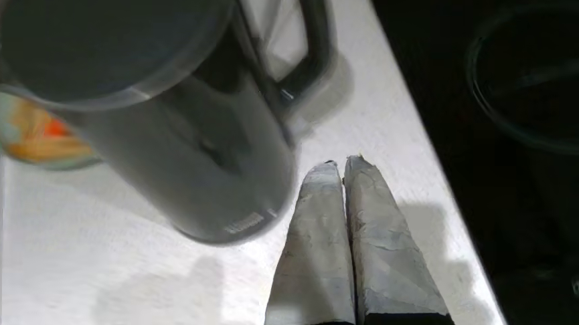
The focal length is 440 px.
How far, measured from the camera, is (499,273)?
0.37 metres

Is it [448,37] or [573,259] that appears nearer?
[573,259]

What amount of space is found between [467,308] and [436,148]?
15.9cm

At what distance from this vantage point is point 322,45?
1.104 feet

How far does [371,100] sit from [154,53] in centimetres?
29.9

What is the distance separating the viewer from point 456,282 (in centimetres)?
37.9

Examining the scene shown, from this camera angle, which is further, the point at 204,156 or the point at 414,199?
the point at 414,199

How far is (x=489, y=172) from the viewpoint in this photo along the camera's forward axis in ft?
1.37

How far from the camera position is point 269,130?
0.34 metres

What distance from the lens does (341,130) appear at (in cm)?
46.4

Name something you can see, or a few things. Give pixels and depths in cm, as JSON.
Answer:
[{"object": "kettle", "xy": [154, 99], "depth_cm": 22.6}]

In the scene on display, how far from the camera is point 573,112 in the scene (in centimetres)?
43.4

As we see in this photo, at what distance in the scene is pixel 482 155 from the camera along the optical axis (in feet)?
1.40

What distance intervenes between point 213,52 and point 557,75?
393 mm

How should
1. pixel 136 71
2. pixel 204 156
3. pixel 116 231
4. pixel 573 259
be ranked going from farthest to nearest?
pixel 116 231 > pixel 573 259 > pixel 204 156 > pixel 136 71

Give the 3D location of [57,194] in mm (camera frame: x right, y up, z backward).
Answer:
(-249, -35, -473)

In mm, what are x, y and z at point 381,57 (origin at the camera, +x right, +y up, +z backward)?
(105, 117, -499)

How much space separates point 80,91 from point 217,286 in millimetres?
244
